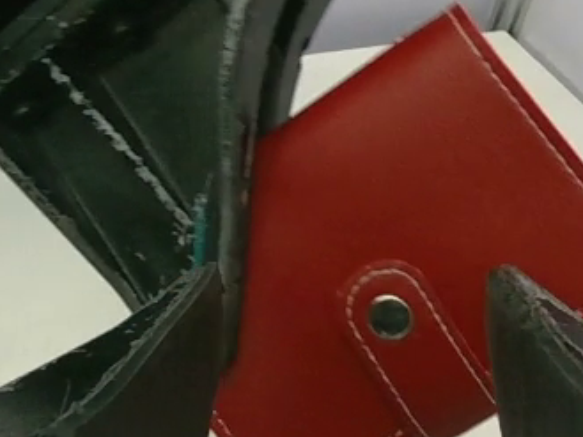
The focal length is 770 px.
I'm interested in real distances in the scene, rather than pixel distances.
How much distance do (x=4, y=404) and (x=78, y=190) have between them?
3.93 inches

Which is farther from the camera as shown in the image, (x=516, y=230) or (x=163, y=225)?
(x=163, y=225)

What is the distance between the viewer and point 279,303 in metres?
0.17

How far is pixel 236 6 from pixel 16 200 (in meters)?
0.49

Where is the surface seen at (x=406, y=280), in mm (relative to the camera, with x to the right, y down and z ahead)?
(25, 13, 160)

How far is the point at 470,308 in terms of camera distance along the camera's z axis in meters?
0.16

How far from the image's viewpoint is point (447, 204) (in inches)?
6.19

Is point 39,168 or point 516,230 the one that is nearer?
point 516,230

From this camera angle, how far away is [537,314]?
4.38 inches

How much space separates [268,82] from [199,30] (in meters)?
0.02

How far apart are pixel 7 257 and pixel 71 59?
1.389 feet

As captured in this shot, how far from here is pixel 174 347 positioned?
0.11 m

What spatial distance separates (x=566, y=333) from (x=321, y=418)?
0.08 meters

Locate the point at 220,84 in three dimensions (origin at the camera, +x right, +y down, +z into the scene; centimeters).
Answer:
(-1.4, -2.8, 16.0)

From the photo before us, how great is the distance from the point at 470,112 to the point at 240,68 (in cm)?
4.9

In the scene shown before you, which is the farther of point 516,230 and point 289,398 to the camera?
point 289,398

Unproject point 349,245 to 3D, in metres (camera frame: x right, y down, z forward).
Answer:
(0.013, 0.006, 0.166)

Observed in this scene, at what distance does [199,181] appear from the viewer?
17.2 cm

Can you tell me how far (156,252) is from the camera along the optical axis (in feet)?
0.58

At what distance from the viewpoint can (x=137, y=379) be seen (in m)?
0.10

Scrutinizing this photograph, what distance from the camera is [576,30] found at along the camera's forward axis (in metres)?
0.84
